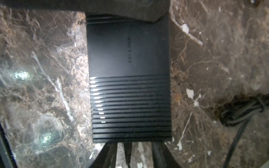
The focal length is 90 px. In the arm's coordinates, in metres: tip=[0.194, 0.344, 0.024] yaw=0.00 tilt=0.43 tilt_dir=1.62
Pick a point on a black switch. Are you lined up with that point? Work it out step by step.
Black switch: pixel (129, 81)
Spot straight below the gripper: (133, 130)
Offset right in the image ≈ -0.003 m
Offset up in the image ≈ 0.053 m
Image right, in the arm's axes = (cos(yaw), sin(yaw)) = (cos(0.00), sin(0.00)) = (1.000, 0.000)
Image up, in the arm's axes = (-sin(yaw), cos(yaw)) = (0.000, 1.000)
Move = offset right × image right + offset up × image up = -0.003 × (1.000, 0.000) + 0.053 × (0.000, 1.000) = (-0.003, 0.053) m
Target = tip + move = (0.194, 0.344) + (-0.003, 0.053) = (0.191, 0.397) m
Distance to move = √((-0.003)² + 0.053²) = 0.053 m
Lined up (within 0.02 m)? 0.053 ≥ 0.02, so no
